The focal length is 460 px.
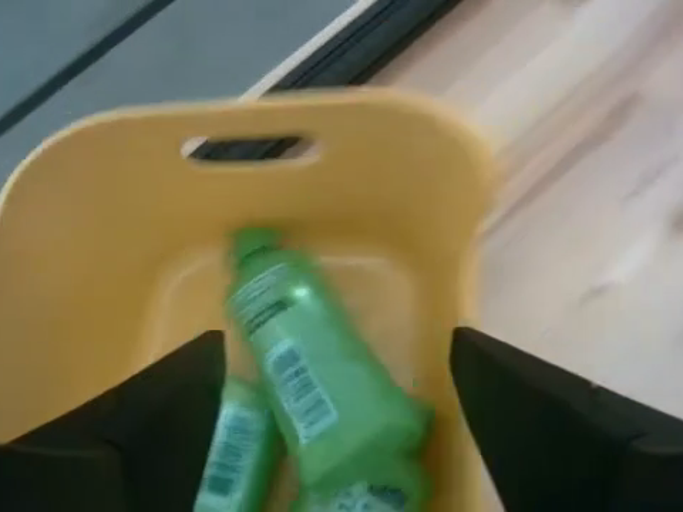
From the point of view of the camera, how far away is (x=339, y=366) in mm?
140

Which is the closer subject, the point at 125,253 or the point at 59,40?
the point at 125,253

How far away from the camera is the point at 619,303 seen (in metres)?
0.181

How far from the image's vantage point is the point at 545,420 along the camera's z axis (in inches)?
2.97

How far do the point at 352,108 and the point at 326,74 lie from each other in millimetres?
108

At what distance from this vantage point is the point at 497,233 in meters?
0.198

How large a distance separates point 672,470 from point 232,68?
1558mm

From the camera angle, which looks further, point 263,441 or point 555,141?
point 555,141

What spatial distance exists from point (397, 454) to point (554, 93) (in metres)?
0.180

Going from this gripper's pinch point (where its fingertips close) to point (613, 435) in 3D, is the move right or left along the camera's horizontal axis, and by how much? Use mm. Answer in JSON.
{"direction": "right", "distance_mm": 35}

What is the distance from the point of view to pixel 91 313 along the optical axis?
0.541 ft

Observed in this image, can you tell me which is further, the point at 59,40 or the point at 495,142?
the point at 59,40

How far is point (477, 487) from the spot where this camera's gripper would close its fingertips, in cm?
5.4

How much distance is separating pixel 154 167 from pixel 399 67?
0.141 metres

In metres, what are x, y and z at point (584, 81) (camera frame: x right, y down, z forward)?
(0.111, -0.080, 0.222)

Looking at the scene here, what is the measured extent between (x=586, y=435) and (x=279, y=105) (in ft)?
0.362

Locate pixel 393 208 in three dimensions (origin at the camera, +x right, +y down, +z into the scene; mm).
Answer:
(18, -17, 165)

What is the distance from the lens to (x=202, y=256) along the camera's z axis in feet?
0.637

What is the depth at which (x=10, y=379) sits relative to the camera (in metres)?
0.132

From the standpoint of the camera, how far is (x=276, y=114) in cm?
13.7

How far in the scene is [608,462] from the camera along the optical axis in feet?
0.207

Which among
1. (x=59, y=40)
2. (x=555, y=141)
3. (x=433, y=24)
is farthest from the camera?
(x=59, y=40)

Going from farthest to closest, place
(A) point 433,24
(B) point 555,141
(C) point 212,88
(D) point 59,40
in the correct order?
(D) point 59,40 → (C) point 212,88 → (A) point 433,24 → (B) point 555,141

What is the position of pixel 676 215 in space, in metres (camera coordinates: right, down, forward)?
(0.132, -0.016, 0.193)

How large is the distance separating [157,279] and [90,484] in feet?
0.498

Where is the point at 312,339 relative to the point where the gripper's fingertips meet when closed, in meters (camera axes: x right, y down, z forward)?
(-0.010, 0.006, 0.036)

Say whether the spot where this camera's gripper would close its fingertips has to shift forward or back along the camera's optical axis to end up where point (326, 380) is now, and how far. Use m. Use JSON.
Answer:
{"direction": "forward", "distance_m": 0.028}
